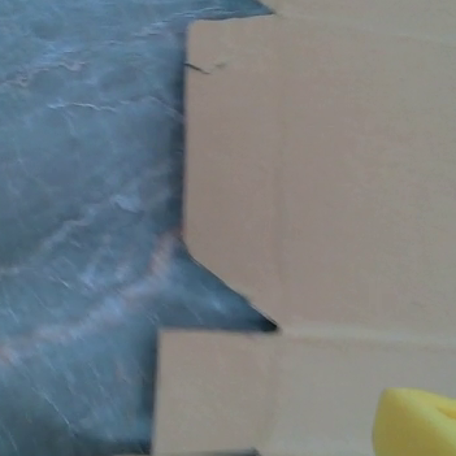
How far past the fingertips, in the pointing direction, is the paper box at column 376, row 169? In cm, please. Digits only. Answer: 16.3
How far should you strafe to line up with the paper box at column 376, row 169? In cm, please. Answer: right: 9.9
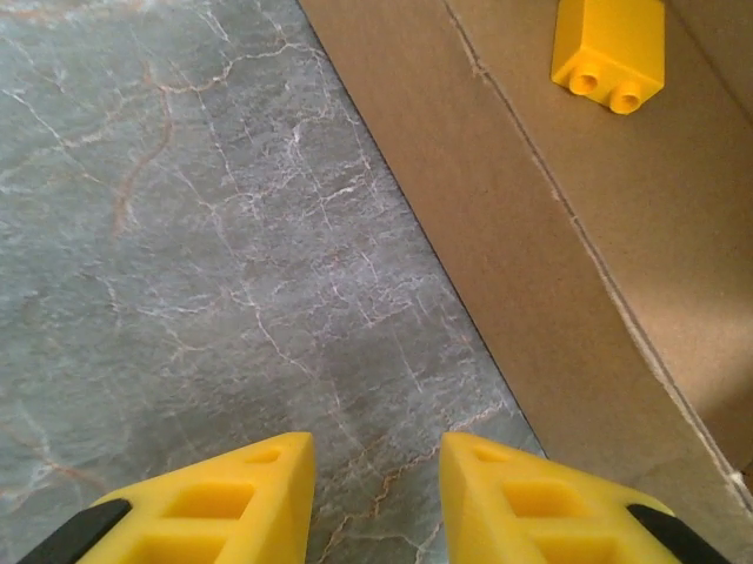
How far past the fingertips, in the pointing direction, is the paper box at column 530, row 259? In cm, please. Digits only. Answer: 1.4
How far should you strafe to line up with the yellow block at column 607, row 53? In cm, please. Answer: right: 7.2
